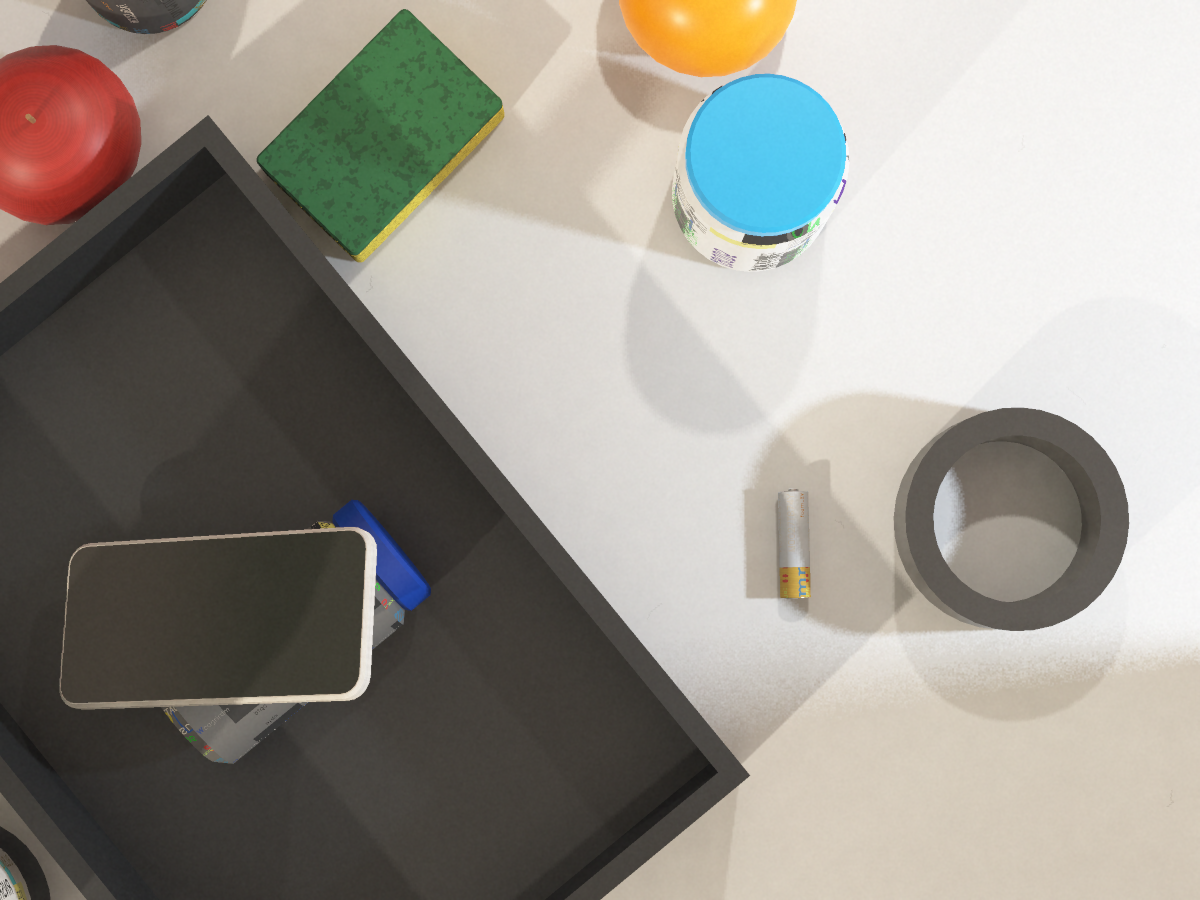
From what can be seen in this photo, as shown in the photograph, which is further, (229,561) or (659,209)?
(659,209)

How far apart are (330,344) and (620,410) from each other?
0.140m

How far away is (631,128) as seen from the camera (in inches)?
49.31

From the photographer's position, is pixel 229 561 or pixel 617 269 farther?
pixel 617 269

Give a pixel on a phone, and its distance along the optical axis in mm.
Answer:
(220, 620), 1164 mm

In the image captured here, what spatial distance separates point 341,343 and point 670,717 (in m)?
0.234

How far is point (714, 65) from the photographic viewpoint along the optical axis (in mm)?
1203

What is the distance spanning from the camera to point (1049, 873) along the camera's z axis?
4.047 ft

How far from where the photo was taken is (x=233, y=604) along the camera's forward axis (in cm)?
116.3

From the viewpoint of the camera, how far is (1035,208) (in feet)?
4.102

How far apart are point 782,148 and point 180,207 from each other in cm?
29.9

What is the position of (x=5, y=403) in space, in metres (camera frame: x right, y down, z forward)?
(-0.280, -0.022, 1.243)

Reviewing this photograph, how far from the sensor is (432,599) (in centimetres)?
123.8

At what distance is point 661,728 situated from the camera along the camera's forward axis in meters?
1.234

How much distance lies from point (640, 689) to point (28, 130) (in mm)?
379

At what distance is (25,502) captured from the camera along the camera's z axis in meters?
1.240

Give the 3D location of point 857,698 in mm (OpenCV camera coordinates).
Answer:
(121, 117, 1238)
